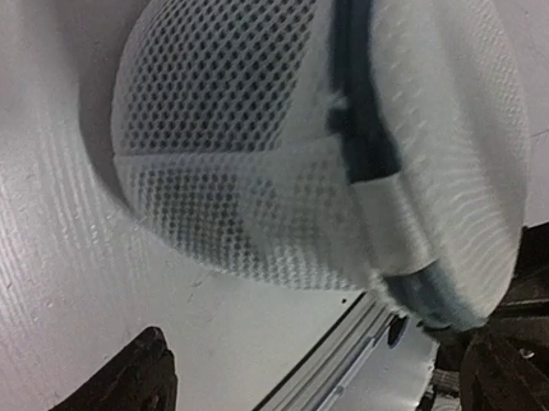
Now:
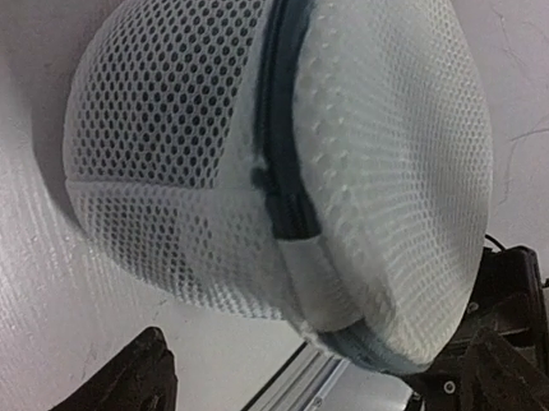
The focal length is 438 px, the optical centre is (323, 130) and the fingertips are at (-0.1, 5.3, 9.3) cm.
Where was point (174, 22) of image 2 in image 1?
out of view
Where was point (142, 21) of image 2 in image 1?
out of view
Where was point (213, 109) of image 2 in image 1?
[272, 74]
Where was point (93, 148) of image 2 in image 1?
[145, 121]
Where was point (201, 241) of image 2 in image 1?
[263, 203]
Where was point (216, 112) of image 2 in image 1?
[275, 77]
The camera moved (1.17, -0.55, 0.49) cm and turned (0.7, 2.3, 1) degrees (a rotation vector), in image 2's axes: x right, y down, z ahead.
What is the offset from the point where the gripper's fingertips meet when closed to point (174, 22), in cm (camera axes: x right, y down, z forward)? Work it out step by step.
In image 1: out of view, so can't triangulate
Depth by eye: about 12.2 cm
Right of the camera: about -4.4 cm
Down from the camera: about -3.2 cm
From the fingertips = (right, down, depth) - fingertips = (-4.4, -3.2, 12.2) - (-0.1, 5.3, 9.3) = (-4.3, -8.5, 2.9) cm
Between the fingers? no
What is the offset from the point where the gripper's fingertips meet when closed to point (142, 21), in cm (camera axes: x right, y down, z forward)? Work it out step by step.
In image 1: out of view, so can't triangulate
Depth by eye: about 12.9 cm
Right of the camera: about -5.8 cm
Down from the camera: about -3.5 cm
From the fingertips = (right, down, depth) - fingertips = (-5.8, -3.5, 12.9) - (-0.1, 5.3, 9.3) = (-5.7, -8.8, 3.6) cm
Between the fingers? no
